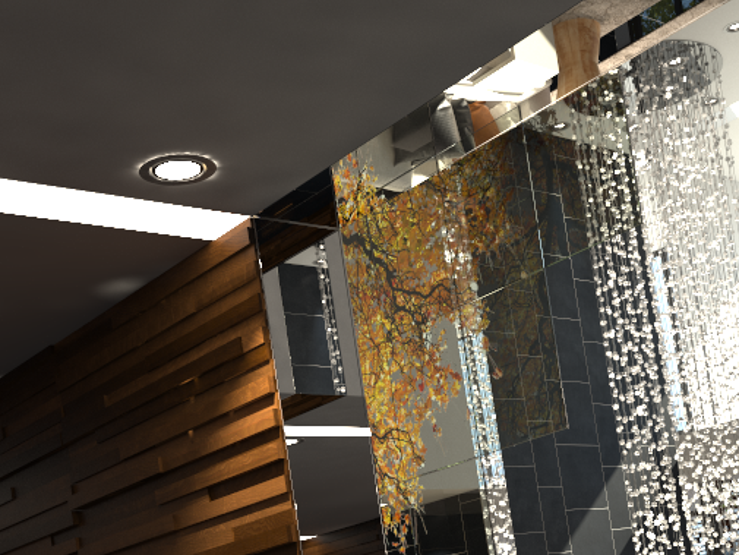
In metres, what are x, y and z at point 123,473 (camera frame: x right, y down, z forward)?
(-0.81, 0.63, 4.20)

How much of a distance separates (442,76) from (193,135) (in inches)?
23.9

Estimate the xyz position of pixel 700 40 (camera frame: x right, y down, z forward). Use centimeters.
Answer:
(258, -179, 1043)

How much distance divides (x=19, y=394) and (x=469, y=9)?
2.74m

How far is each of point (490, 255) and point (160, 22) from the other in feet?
7.34

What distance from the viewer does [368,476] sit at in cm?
371

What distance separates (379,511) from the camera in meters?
3.70

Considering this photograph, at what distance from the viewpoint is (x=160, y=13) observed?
2699mm

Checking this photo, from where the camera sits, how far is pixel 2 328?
14.6ft

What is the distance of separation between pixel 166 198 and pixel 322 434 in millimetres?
748

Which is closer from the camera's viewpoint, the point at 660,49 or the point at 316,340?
the point at 316,340

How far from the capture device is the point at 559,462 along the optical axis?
1060cm

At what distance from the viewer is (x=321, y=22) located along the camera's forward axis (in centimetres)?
280

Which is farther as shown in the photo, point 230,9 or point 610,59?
point 610,59

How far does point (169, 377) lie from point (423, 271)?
1.36m

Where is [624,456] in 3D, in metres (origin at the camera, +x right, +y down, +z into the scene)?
(2.04, 1.38, 10.06)

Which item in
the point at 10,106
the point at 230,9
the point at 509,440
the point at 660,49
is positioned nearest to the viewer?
the point at 230,9

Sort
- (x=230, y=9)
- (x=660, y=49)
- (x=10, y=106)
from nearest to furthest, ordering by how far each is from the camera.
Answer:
(x=230, y=9) → (x=10, y=106) → (x=660, y=49)

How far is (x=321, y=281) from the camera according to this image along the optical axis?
3839 millimetres

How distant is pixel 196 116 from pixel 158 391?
3.94ft

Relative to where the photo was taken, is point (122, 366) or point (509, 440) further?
point (509, 440)

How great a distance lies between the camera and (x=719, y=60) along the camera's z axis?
10788 millimetres

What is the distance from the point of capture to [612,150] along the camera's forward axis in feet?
14.3
